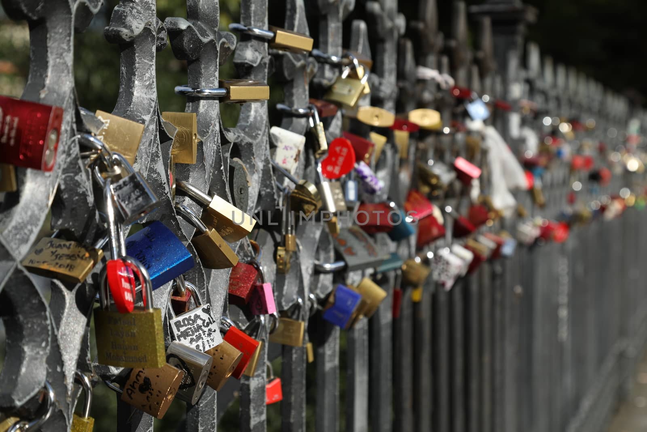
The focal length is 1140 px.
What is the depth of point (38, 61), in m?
0.677
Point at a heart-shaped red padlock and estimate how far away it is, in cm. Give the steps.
Position in the image: (121, 284)
Edges: (117, 259), (127, 312)
Apparent size = sqrt((127 - 117)^2 + (312 - 259)^2) = 54 px
Real size ≈ 3.2 cm
Distance = focal length * real size / apparent size = 1140 * 3.2 / 54 = 67.6 cm
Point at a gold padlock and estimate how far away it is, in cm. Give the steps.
Position in the image: (62, 260)
Edges: (22, 258), (98, 261)
Apparent size = sqrt((98 - 22)^2 + (261 - 258)^2) = 76 px
Real size ≈ 4.5 cm
Distance = focal length * real size / apparent size = 1140 * 4.5 / 76 = 67.5 cm
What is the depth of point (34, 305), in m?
0.681
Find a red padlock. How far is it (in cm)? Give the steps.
Position in the image: (239, 345)
Edges: (226, 318), (246, 368)
Apparent size = sqrt((246 - 226)^2 + (368 - 318)^2) = 54 px
Real size ≈ 3.9 cm
Distance = focal length * real size / apparent size = 1140 * 3.9 / 54 = 82.3 cm
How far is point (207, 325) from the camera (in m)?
0.782
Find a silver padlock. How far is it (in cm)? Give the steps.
Position in the image: (194, 322)
Edges: (175, 279), (206, 350)
Apparent size = sqrt((206 - 175)^2 + (350 - 279)^2) = 77 px
Real size ≈ 5.3 cm
Distance = focal length * real size / apparent size = 1140 * 5.3 / 77 = 78.5 cm
